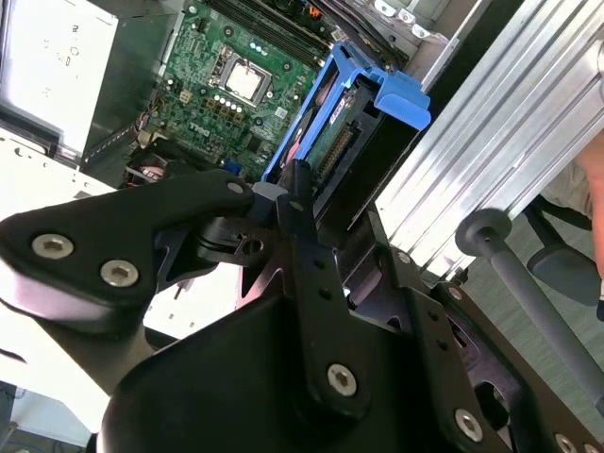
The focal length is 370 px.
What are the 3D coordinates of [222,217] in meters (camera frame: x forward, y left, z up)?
(0.108, 0.023, 0.002)

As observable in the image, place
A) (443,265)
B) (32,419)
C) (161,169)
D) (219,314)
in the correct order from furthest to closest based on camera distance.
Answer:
(32,419) → (219,314) → (443,265) → (161,169)

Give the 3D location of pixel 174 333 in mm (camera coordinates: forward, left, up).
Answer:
(691, 236, -203)

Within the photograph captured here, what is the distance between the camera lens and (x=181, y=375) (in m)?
0.061

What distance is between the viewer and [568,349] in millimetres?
460

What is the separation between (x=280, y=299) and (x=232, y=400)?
2.8 cm

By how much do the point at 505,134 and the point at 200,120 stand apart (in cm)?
39.5

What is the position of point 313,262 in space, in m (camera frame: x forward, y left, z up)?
(0.093, -0.003, -0.010)

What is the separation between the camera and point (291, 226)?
0.346ft

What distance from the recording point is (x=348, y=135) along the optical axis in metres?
0.137

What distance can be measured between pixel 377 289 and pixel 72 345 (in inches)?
3.32

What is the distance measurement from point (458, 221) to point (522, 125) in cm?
15.4

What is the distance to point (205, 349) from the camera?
66 millimetres

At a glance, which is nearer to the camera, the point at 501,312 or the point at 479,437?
the point at 479,437

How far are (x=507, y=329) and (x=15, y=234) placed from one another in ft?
6.962

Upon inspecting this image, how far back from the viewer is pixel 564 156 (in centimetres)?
49.8

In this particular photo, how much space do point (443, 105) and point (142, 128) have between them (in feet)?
1.172

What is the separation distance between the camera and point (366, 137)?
5.26 inches

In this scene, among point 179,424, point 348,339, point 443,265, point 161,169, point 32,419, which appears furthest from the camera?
point 32,419

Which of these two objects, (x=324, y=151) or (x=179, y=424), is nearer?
(x=179, y=424)

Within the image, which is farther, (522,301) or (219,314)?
(219,314)

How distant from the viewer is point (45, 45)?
0.299 meters

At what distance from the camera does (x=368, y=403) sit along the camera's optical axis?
2.56 inches
